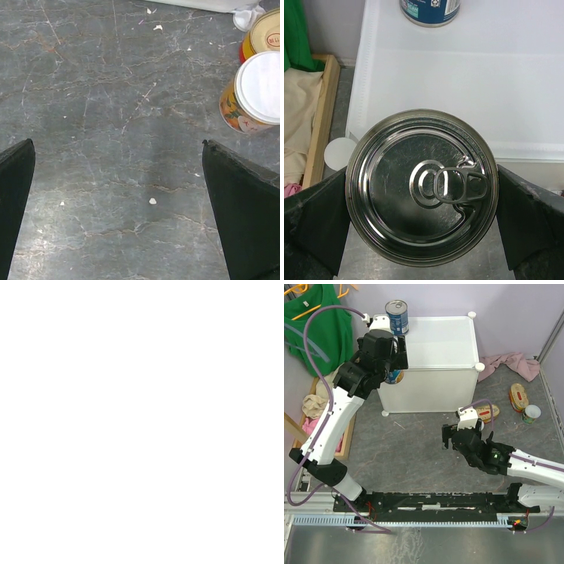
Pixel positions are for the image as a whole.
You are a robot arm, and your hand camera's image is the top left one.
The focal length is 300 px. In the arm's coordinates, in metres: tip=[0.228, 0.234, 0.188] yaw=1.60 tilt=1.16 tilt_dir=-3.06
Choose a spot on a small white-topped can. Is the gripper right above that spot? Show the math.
Small white-topped can: pixel (275, 91)
Going straight down, the gripper lands at: (135, 175)
Error right in the image ≈ 0.126 m
Error up in the image ≈ 0.065 m
Image right, in the arm's axes = (cos(yaw), sin(yaw)) = (cos(1.60), sin(1.60)) = (-0.029, 1.000)
Image up, in the arm's axes = (-sin(yaw), cos(yaw)) = (-1.000, -0.029)
Move = error right × image right + error up × image up = 0.126 × (-0.029, 1.000) + 0.065 × (-1.000, -0.029) = (-0.069, 0.124) m
Goal = tip + move = (0.228, 0.234) + (-0.069, 0.124) = (0.159, 0.358) m
Length of the move = √((-0.069)² + 0.124²) = 0.142 m
Lined up (within 0.02 m)? 0.142 ≥ 0.02, so no
